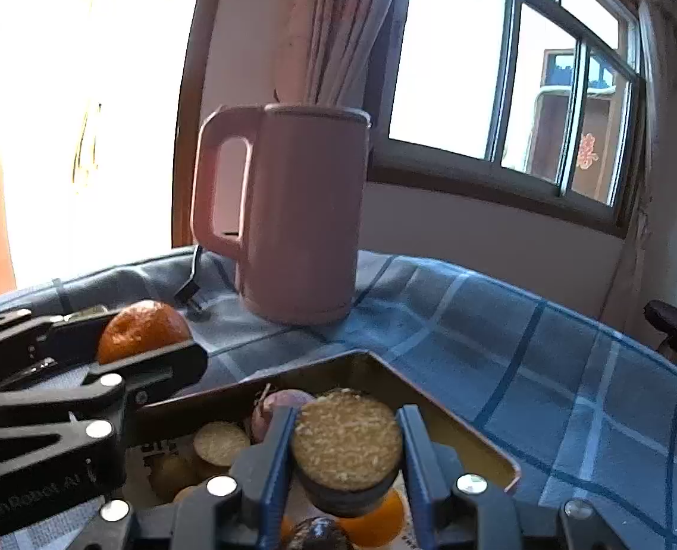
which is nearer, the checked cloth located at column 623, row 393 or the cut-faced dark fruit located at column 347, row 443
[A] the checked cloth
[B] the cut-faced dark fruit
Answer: [B]
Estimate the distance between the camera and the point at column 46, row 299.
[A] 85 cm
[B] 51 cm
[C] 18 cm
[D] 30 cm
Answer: [D]
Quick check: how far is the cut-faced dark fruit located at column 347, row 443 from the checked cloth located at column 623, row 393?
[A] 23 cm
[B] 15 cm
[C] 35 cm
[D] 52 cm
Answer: [C]
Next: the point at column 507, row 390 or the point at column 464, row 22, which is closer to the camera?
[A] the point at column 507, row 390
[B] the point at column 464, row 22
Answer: [A]
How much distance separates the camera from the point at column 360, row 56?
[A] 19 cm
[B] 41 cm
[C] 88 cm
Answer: [C]
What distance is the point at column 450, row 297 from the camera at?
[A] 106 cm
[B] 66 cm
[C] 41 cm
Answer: [C]
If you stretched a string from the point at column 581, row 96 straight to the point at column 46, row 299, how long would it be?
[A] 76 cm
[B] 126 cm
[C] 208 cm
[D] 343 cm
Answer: [C]
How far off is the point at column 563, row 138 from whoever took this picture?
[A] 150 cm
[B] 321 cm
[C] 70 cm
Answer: [A]
